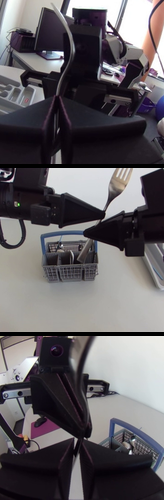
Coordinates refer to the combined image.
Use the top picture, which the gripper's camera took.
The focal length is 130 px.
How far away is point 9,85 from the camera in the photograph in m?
0.60

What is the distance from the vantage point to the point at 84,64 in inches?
6.18

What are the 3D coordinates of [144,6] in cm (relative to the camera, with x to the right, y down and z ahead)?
(141.2, -149.1, 208.6)

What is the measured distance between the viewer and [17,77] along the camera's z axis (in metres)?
0.80

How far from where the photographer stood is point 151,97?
117.44 inches

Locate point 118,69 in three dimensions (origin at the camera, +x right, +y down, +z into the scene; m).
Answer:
(0.635, -0.197, 2.138)

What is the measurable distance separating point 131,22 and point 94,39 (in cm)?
259.4

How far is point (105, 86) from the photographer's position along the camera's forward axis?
147 millimetres

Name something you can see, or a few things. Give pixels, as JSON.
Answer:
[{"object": "fork", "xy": [72, 49]}]

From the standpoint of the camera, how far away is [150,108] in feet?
8.51

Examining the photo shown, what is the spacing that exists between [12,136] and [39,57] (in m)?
1.42

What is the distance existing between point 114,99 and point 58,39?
1.36 meters

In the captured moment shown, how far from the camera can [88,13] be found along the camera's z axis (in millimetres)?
160

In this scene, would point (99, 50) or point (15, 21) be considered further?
point (15, 21)

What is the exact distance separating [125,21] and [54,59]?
5.607 feet

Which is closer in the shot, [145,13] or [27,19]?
[27,19]

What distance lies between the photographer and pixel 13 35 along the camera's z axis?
3.944ft

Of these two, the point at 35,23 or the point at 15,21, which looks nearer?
the point at 15,21
